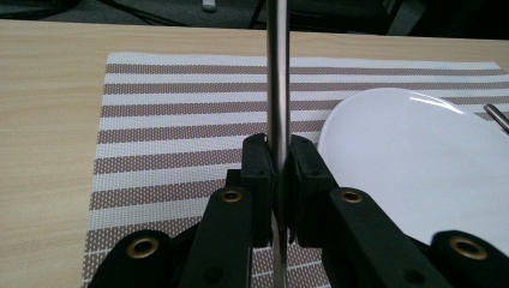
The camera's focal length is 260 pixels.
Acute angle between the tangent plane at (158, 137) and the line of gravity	90°
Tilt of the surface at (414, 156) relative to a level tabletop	1°
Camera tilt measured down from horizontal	53°
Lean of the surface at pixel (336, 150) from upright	64°
